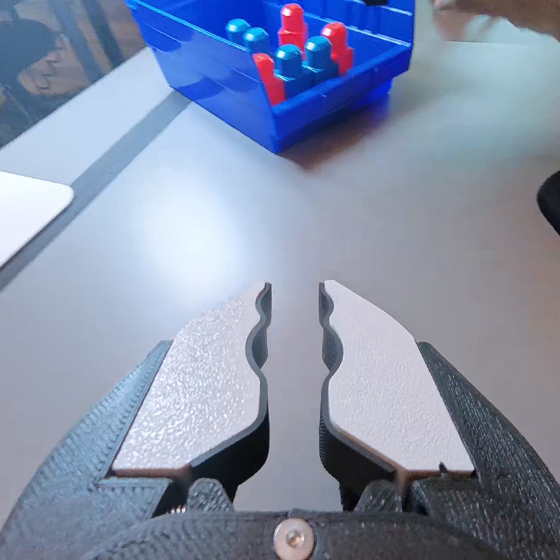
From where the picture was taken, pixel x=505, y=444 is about 6 centimetres away.
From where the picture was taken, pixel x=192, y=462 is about 6 centimetres away.
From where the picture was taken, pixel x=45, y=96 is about 213 centimetres away.
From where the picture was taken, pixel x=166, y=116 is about 48 centimetres away.
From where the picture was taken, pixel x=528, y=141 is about 35 centimetres away.
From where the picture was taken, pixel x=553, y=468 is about 17 centimetres away.
